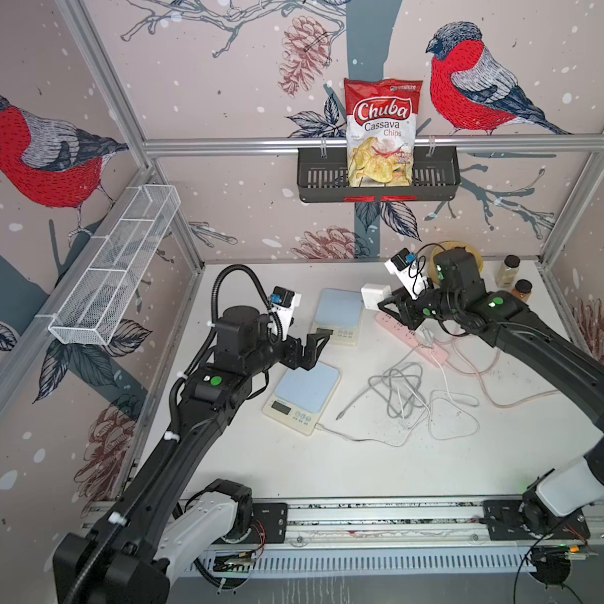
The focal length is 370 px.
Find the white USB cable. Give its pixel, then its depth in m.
(405, 443), 0.853 m
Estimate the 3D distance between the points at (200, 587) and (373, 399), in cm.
50.0
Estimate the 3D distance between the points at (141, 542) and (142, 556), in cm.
1.5
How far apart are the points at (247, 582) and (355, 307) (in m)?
0.67
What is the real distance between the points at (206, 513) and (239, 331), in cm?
29.8
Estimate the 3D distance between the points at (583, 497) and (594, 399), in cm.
21.0
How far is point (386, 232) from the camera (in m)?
1.21
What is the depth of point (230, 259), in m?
1.27
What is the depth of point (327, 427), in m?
0.88
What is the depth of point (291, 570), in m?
0.70
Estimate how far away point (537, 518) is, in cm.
64.9
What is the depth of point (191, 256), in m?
1.23
